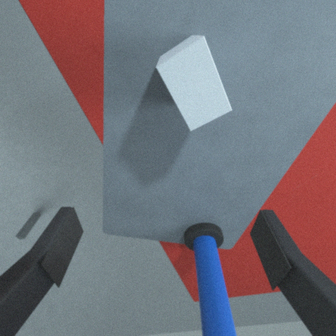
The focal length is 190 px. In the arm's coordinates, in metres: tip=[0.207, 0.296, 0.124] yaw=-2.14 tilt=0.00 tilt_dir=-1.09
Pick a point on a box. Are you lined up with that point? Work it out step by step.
Box: pixel (193, 81)
Going straight down, the gripper lands at: (168, 108)
Error right in the picture ≈ 0.022 m
Error up in the picture ≈ 0.053 m
Picture right, in the arm's axes = (cos(yaw), sin(yaw)) = (cos(-2.14), sin(-2.14)) = (-0.539, -0.842)
Picture up, in the arm's axes = (-sin(yaw), cos(yaw)) = (0.842, -0.539)
Move = error right × picture right + error up × picture up = 0.022 × (-0.539, -0.842) + 0.053 × (0.842, -0.539) = (0.033, -0.047) m
Goal = tip + move = (0.207, 0.296) + (0.033, -0.047) = (0.240, 0.249) m
Distance to move = √(0.033² + (-0.047)²) = 0.057 m
Lined up (within 0.02 m)? 0.057 ≥ 0.02, so no
